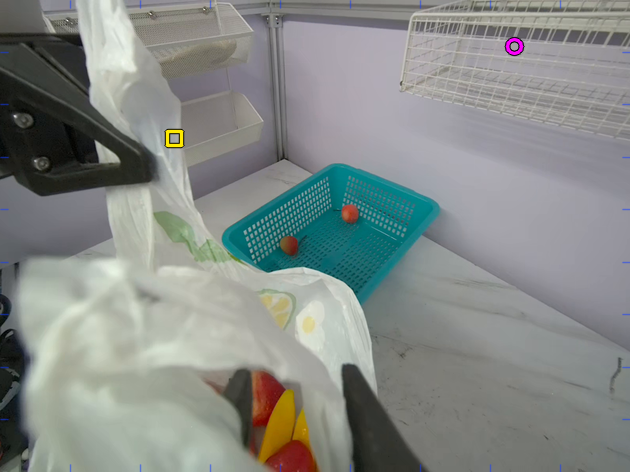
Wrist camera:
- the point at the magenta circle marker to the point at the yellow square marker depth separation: 262 millimetres
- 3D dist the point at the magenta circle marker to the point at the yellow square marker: 473 millimetres
